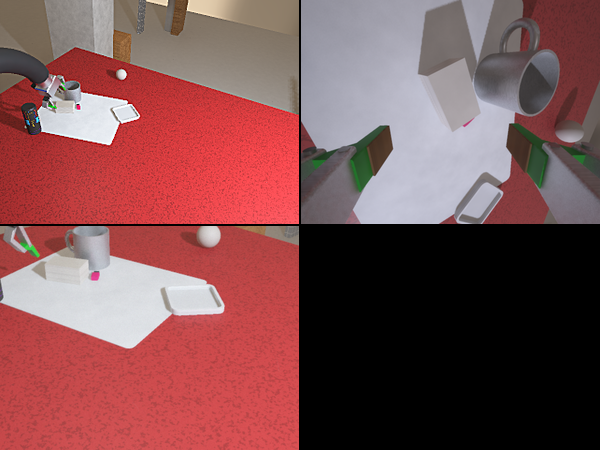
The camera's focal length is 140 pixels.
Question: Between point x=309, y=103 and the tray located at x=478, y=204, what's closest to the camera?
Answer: point x=309, y=103

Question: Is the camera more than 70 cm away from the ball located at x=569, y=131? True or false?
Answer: false

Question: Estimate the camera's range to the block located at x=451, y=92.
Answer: around 16.1 cm

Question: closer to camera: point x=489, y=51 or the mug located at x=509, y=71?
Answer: the mug located at x=509, y=71

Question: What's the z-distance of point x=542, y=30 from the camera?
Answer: around 25.6 cm

